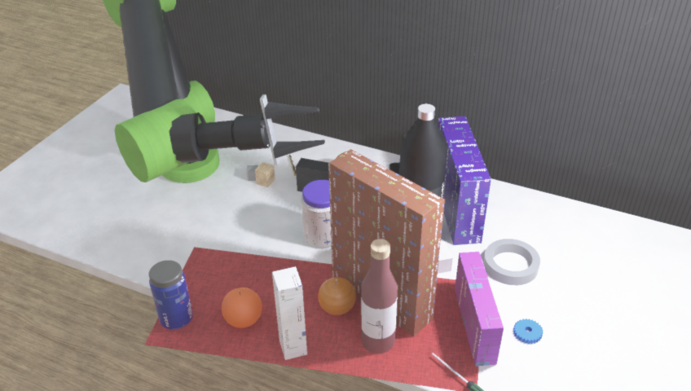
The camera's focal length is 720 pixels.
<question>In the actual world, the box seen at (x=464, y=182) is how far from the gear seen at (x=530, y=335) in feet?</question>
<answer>Roughly 1.0 feet.</answer>
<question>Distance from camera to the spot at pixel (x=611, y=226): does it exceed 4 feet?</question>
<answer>Yes.</answer>
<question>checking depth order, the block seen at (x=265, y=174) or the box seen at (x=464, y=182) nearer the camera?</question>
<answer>The box.</answer>
